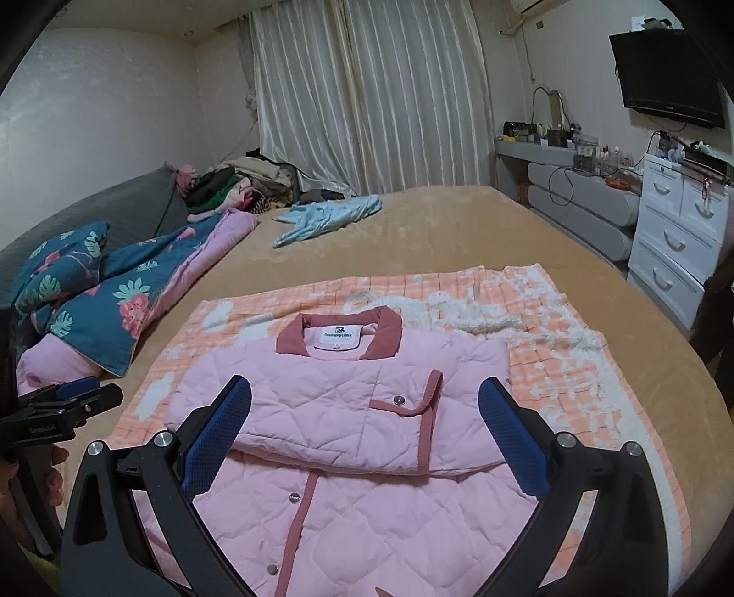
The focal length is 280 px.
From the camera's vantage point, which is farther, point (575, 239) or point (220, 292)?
point (575, 239)

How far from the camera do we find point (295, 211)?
152.2cm

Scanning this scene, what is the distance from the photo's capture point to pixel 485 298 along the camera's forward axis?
552mm

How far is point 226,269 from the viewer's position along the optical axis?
1022mm

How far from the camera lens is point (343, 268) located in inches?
31.88

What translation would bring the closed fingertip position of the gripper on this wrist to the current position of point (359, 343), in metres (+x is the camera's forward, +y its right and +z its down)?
(0.372, -0.011, 0.039)

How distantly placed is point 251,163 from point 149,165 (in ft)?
2.986

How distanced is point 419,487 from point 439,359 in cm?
18.0

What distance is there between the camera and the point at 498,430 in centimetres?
8.7

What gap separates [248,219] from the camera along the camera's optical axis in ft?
4.655

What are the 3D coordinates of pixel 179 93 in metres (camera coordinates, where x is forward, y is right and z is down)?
(1.762, -1.854, -2.074)

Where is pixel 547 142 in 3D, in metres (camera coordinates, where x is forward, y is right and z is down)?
(1.697, 1.526, -1.326)

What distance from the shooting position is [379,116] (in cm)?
219.0

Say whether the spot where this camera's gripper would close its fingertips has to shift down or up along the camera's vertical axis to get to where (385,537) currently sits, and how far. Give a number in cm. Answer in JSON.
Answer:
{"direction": "down", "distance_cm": 20.3}

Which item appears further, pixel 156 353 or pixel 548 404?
pixel 156 353

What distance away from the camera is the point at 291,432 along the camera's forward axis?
298mm

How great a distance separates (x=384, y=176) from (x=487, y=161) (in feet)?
3.451

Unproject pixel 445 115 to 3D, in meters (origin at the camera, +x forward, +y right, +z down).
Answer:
(2.133, 0.748, -1.730)

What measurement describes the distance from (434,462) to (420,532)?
0.083 meters

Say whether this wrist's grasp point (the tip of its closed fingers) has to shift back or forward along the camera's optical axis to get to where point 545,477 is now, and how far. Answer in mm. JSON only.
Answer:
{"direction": "back", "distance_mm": 76}

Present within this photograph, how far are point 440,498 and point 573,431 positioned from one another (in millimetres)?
202

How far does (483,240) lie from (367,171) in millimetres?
2001

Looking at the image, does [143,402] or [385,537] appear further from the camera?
[143,402]

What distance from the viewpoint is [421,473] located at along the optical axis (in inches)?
10.36

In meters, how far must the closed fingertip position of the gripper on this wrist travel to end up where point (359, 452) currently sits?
0.195

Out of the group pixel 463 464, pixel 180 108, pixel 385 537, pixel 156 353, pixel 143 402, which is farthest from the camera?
pixel 180 108

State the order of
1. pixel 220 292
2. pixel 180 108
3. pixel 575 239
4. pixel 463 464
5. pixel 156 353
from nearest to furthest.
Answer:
pixel 463 464, pixel 156 353, pixel 220 292, pixel 575 239, pixel 180 108
